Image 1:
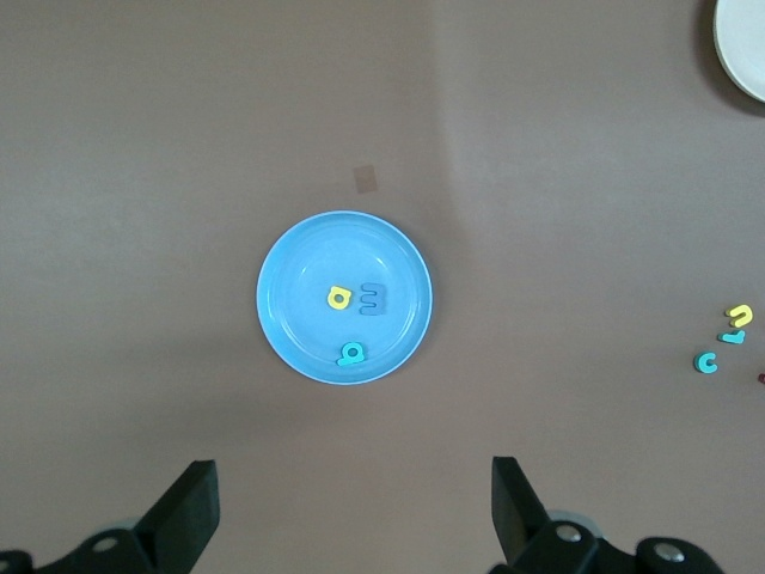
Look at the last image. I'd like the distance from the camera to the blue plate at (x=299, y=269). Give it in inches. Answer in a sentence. I'd estimate 21.1 inches.
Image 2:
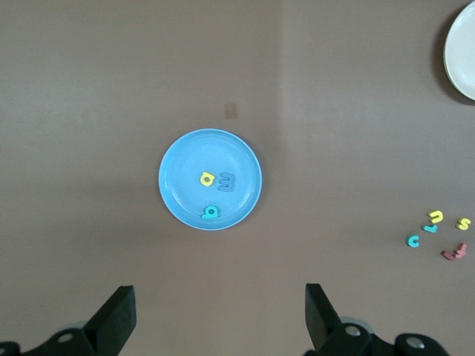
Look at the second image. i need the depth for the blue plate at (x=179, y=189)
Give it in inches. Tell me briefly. Somewhere near 22.5 inches.
